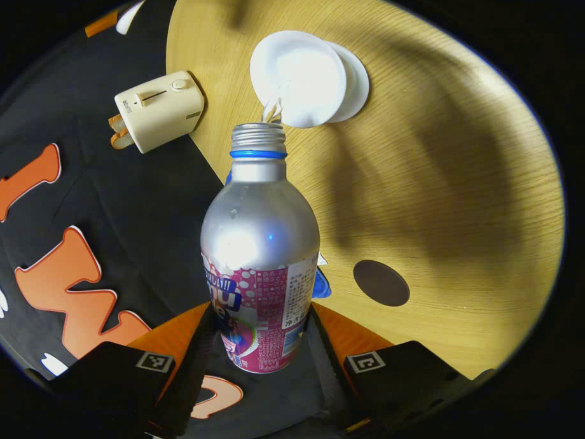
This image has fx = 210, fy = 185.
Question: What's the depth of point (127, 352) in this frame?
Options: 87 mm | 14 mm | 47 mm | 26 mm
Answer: 47 mm

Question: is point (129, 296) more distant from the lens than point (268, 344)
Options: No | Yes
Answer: Yes

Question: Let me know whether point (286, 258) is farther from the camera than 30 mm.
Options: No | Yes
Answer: Yes

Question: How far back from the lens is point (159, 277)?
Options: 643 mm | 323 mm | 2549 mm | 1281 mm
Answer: 323 mm

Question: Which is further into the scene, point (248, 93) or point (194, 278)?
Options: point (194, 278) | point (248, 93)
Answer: point (194, 278)

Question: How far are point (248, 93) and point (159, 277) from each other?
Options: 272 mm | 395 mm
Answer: 395 mm

